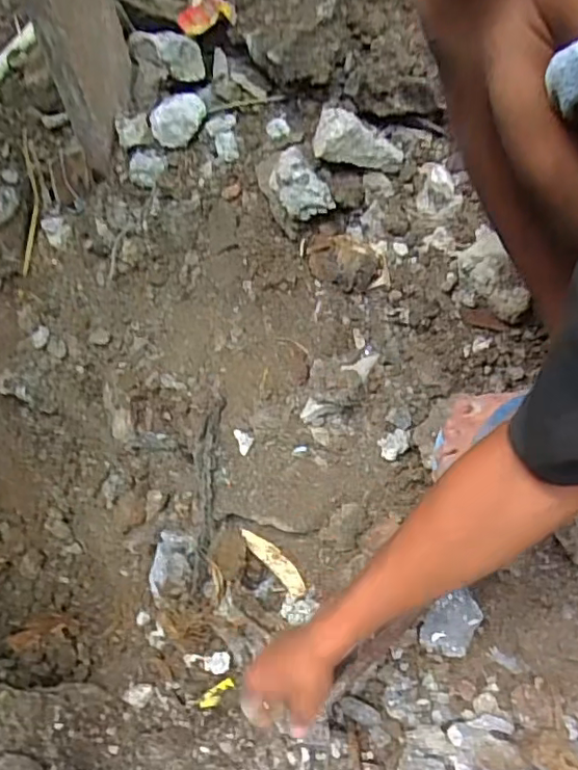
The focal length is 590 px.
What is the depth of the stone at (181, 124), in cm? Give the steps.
Opposite edges: (148, 119), (206, 119)
Real size: about 7.1 cm
Size in pixels = 206 - 148 = 58 px
Depth = focal length * real size / size in pixels = 590 * 7.1 / 58 = 72.2 cm
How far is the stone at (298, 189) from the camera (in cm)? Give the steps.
Opposite edges: (279, 152), (325, 216)
Real size: about 8.6 cm
Size in pixels = sqrt((325 - 279)^2 + (216 - 152)^2) = 79 px
Depth = focal length * real size / size in pixels = 590 * 8.6 / 79 = 64.2 cm
